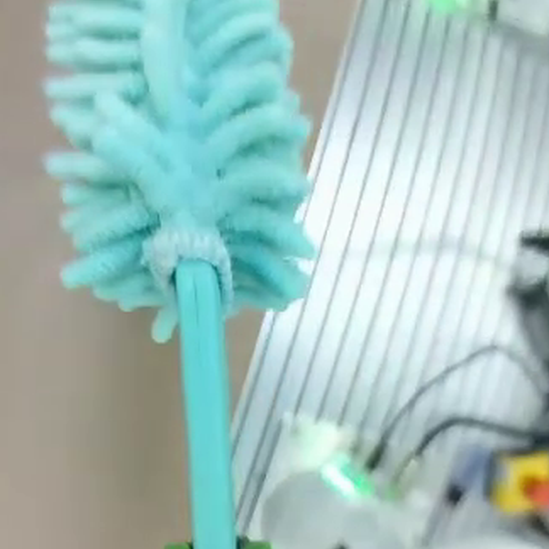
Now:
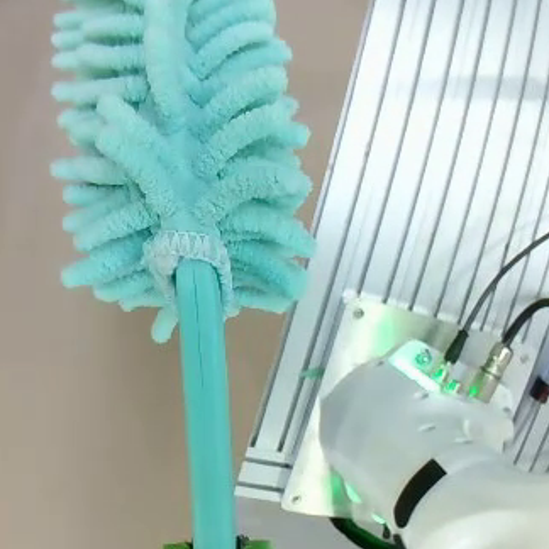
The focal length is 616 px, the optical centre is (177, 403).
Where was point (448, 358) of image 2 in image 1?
[368, 466]
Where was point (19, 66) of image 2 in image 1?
[38, 235]
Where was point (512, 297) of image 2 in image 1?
[426, 417]
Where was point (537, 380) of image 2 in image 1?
[451, 485]
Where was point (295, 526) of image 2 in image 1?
out of view
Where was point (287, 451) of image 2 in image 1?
hidden
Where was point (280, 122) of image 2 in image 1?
moved
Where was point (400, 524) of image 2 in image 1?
out of view
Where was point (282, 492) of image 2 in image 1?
out of view
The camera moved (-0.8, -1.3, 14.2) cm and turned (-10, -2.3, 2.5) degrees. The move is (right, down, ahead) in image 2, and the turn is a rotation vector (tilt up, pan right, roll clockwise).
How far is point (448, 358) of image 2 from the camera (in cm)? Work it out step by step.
Match in image 1: (368, 466)
Lens distortion: too large to triangulate
Depth ~ 54.7 cm
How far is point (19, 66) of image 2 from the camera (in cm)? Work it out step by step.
Match in image 1: (38, 235)
Lens distortion: too large to triangulate
Depth ~ 35.1 cm
